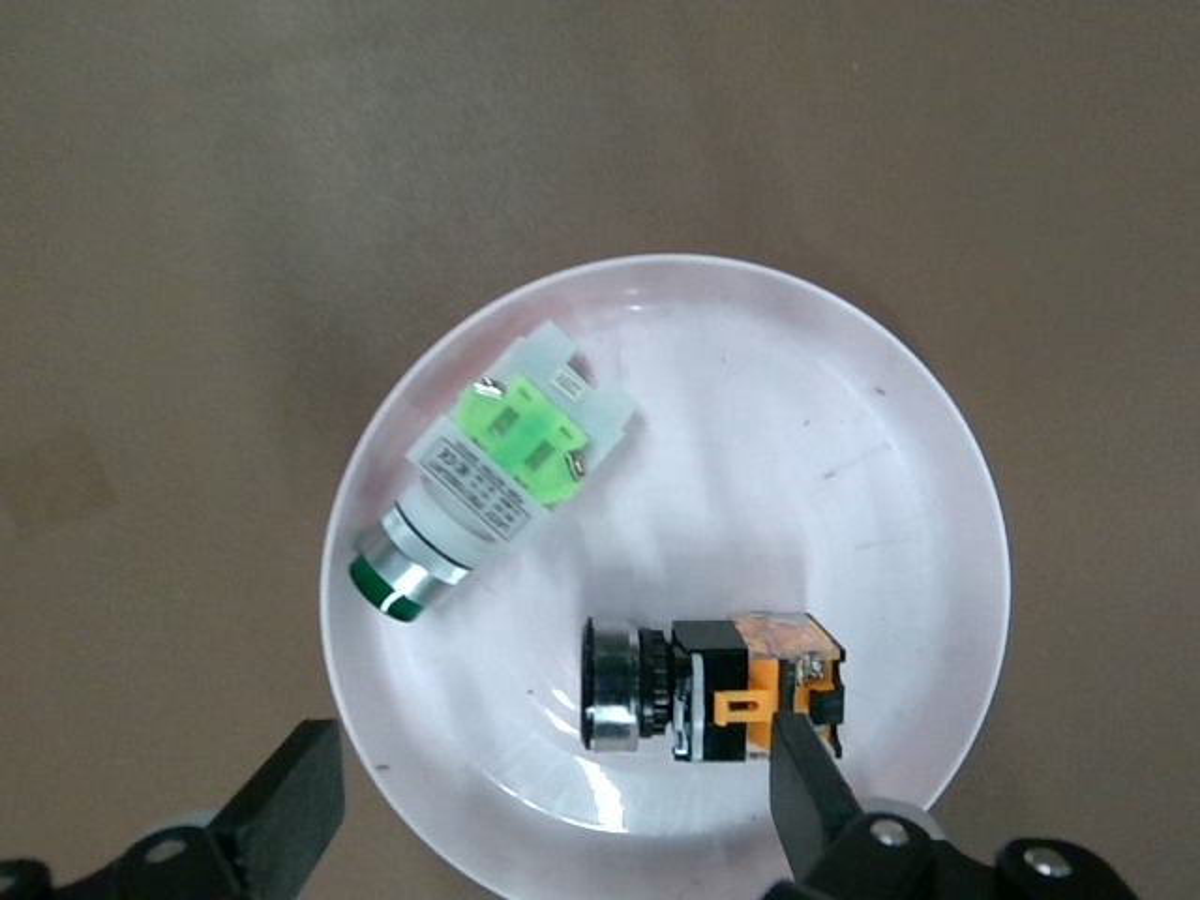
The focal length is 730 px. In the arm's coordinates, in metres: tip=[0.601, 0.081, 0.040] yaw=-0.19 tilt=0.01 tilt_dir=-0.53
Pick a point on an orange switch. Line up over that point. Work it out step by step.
Orange switch: pixel (713, 689)
Spot straight below the gripper: (568, 657)
Error right in the image: about 0.037 m
Error up in the image: about 0.003 m
Image right, in the arm's axes = (cos(yaw), sin(yaw)) = (cos(-0.19), sin(-0.19)) = (0.982, -0.189)
Image up, in the arm's axes = (-sin(yaw), cos(yaw)) = (0.189, 0.982)
Move = error right * image right + error up * image up = 0.037 * (0.982, -0.189) + 0.003 * (0.189, 0.982) = (0.037, -0.004) m
New position = tip + move = (0.601, 0.081) + (0.037, -0.004) = (0.638, 0.077) m
Length of the move = sqrt(0.037^2 + (-0.004)^2) = 0.037 m
Lined up to begin with (within 0.02 m)? 0.037 >= 0.02, so no
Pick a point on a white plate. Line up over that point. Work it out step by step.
White plate: pixel (919, 471)
Spot straight below the gripper: (568, 657)
Error right in the image: about 0.101 m
Error up in the image: about 0.052 m
Image right, in the arm's axes = (cos(yaw), sin(yaw)) = (cos(-0.19), sin(-0.19)) = (0.982, -0.189)
Image up, in the arm's axes = (-sin(yaw), cos(yaw)) = (0.189, 0.982)
Move = error right * image right + error up * image up = 0.101 * (0.982, -0.189) + 0.052 * (0.189, 0.982) = (0.109, 0.032) m
New position = tip + move = (0.601, 0.081) + (0.109, 0.032) = (0.710, 0.113) m
Length of the move = sqrt(0.109^2 + 0.032^2) = 0.114 m
Lined up to begin with (within 0.02 m)? 0.114 >= 0.02, so no
